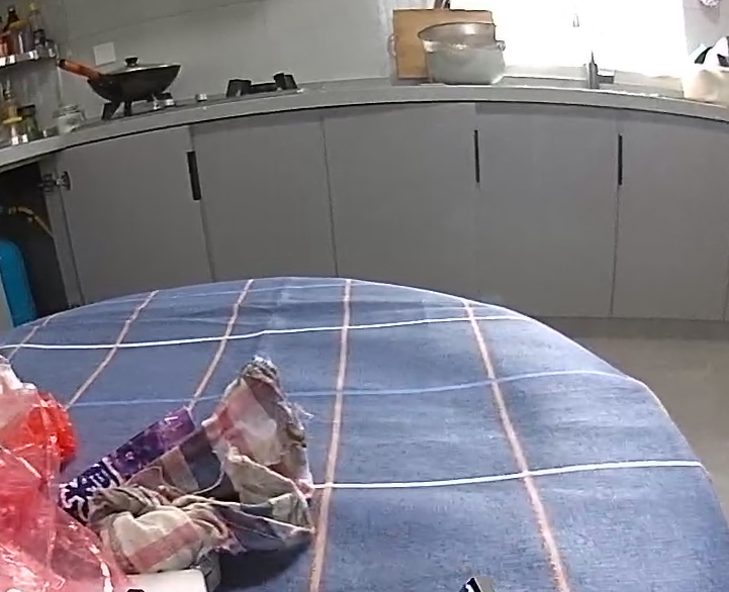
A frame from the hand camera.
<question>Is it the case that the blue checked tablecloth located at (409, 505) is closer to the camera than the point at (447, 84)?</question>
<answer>yes</answer>
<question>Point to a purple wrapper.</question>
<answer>(126, 470)</answer>
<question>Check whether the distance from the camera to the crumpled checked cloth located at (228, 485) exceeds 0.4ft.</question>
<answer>yes</answer>
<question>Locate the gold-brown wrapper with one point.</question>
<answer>There isn't a gold-brown wrapper in this view.</answer>
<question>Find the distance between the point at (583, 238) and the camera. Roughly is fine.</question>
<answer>6ft</answer>
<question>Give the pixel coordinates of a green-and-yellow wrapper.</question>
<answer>I'd need a view that shows the green-and-yellow wrapper, and this one doesn't.</answer>
